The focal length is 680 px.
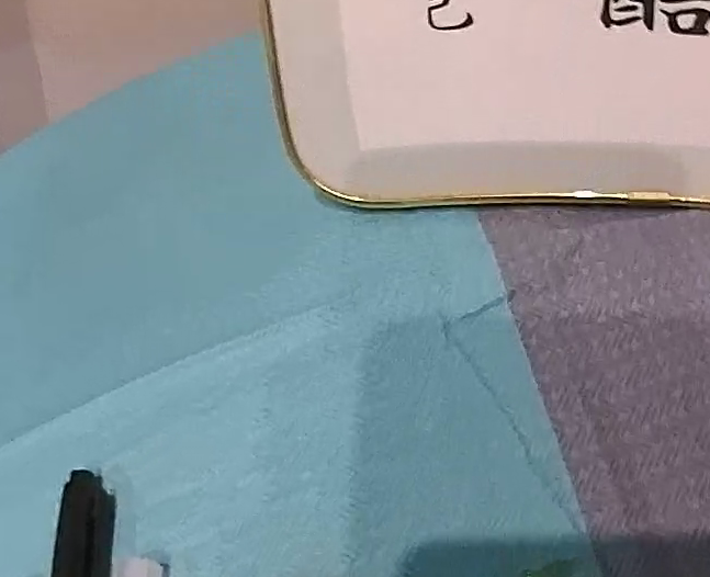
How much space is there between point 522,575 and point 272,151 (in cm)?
16.1

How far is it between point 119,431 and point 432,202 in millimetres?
104

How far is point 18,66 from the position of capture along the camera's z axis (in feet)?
1.588

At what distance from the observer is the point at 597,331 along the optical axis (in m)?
0.148

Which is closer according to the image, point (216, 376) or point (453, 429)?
point (453, 429)

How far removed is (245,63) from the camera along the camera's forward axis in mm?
278

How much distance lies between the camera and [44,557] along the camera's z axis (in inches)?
6.23

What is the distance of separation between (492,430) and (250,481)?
5.7cm

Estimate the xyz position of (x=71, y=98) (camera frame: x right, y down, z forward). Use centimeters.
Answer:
(-23.7, -17.0, 51.8)

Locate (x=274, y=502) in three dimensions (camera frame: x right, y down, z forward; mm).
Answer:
(-19, 47, 146)

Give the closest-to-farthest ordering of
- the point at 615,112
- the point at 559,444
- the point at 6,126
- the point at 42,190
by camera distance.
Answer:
the point at 559,444 → the point at 615,112 → the point at 42,190 → the point at 6,126

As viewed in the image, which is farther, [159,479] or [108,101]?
[108,101]

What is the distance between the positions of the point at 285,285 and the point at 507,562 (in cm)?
9.7

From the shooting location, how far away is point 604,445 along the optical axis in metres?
0.131

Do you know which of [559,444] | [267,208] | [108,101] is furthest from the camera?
[108,101]

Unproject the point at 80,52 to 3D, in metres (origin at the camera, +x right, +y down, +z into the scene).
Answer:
(-0.221, -0.199, 0.488)

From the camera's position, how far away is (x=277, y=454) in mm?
154

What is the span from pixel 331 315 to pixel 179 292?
53 millimetres

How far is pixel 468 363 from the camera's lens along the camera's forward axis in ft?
0.502

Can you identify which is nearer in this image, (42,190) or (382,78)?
(382,78)

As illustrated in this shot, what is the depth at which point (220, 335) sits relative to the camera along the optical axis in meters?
0.183

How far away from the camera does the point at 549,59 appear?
0.517 ft

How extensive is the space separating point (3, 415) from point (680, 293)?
7.86 inches
